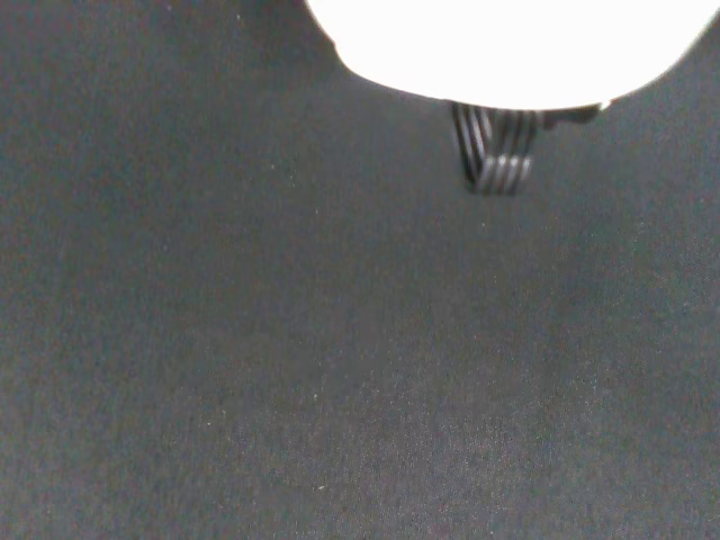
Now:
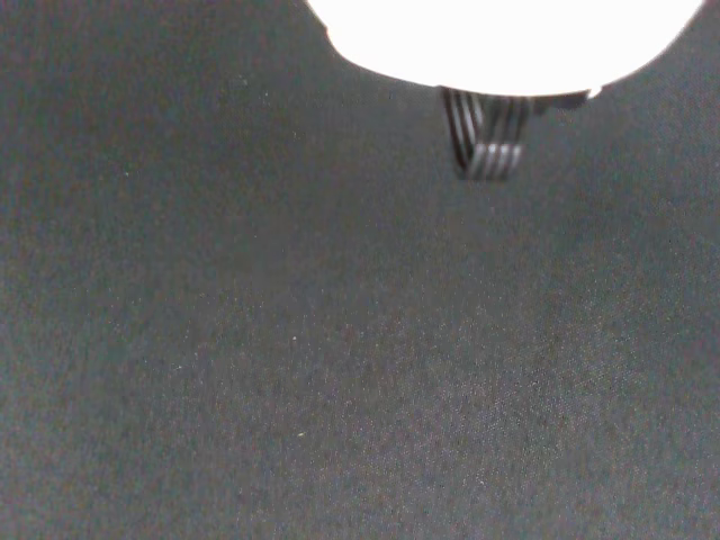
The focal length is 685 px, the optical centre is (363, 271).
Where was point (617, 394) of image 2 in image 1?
[614, 447]
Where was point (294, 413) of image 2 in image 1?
[314, 467]
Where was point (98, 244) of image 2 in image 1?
[137, 311]
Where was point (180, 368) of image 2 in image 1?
[209, 425]
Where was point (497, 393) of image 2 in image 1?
[504, 446]
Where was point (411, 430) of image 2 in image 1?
[424, 482]
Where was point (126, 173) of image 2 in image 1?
[164, 247]
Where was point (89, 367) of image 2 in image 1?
[124, 425]
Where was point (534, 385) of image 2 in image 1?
[538, 439]
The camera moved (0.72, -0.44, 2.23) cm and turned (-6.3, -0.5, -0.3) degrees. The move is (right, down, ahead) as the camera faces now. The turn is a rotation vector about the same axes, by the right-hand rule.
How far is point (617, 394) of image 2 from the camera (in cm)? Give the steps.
Match in image 1: (614, 447)
Lens distortion: small
Corrected for the turn = (614, 447) rotated by (6.3, 0.5, 0.3) degrees = (615, 370)
Parallax in y = 370 − 394 = -24 px
Pixels from centre = 370 − 271 = 99 px
Depth = (focal length × move down − pixels from centre × move ahead) / parallax = (685 × (-0.44) − 99 × 2.23) / (-24) = (-301.4 − 220.77) / (-24) = -522.17 / (-24) = 21.8 cm
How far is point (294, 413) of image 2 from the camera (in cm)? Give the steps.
Match in image 1: (314, 467)
Lens distortion: small
Corrected for the turn = (314, 467) rotated by (6.3, 0.5, 0.3) degrees = (320, 387)
Parallax in x = 320 − 294 = 26 px
Pixels from centre = 320 − 363 = -43 px
Depth = (focal length × move right − pixels from centre × move ahead) / parallax = (685 × 0.72 − (-43) × 2.23) / 26 = (493.2 − (-95.89)) / 26 = 589.09 / 26 = 22.7 cm
